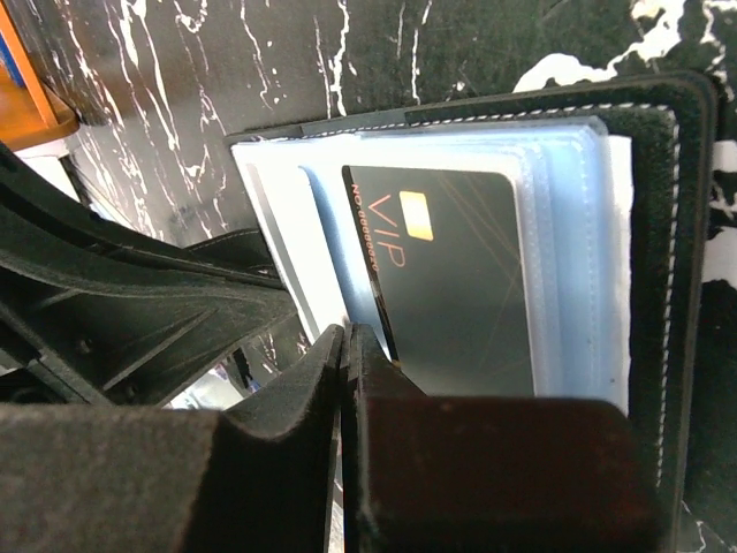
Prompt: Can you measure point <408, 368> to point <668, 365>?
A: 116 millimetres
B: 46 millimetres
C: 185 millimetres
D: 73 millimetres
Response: D

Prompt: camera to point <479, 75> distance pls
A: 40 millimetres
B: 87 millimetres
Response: B

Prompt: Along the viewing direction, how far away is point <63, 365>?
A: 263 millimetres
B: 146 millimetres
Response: B

